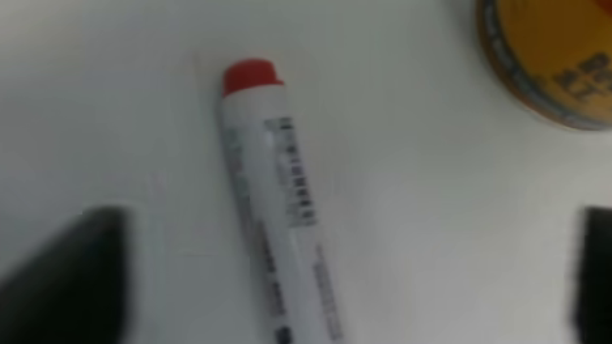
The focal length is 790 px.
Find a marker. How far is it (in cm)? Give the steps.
Location: (259, 130)
Opposite edges: (245, 233), (316, 216)
Apparent size = √((316 − 245)² + (233 − 216)²) = 73 px
Actual size ≈ 1.7 cm
Depth = focal length × actual size / apparent size = 790 × 1.7 / 73 = 18.4 cm
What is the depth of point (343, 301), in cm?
18.1
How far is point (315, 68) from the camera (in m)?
0.195
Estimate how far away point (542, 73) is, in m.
0.190
